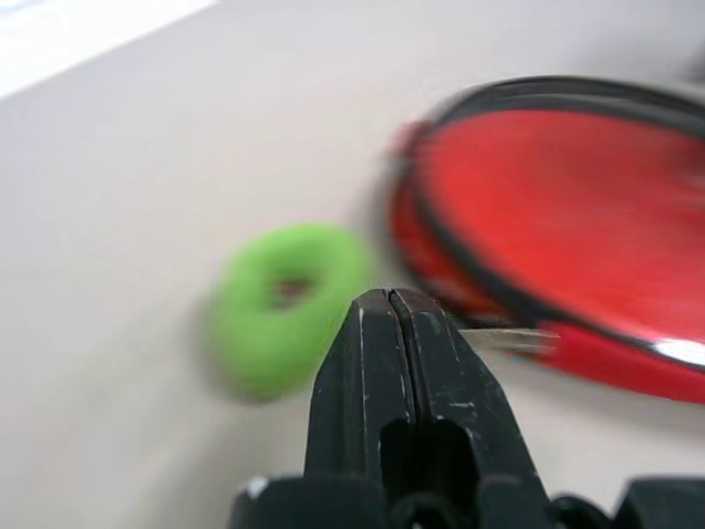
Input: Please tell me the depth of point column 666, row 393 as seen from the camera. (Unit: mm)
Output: Looks like 138 mm.
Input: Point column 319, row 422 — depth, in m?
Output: About 0.064 m from the camera.
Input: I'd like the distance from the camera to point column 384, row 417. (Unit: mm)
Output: Point column 384, row 417 sits about 61 mm away.
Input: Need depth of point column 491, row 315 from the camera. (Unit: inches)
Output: Roughly 6.1 in from the viewpoint.
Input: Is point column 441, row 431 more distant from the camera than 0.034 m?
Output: yes
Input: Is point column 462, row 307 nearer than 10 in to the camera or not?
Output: yes
